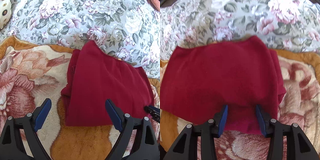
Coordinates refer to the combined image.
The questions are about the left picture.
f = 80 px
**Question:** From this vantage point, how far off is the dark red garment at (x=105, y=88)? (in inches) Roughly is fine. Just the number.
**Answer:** 7

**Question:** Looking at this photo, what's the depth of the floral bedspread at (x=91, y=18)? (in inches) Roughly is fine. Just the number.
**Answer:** 9

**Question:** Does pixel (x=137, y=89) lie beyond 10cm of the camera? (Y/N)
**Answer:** Y

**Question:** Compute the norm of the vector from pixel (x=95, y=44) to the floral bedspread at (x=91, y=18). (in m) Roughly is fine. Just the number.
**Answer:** 0.13

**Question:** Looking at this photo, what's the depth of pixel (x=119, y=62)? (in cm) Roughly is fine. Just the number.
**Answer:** 26

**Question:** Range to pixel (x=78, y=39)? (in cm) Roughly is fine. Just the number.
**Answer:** 28

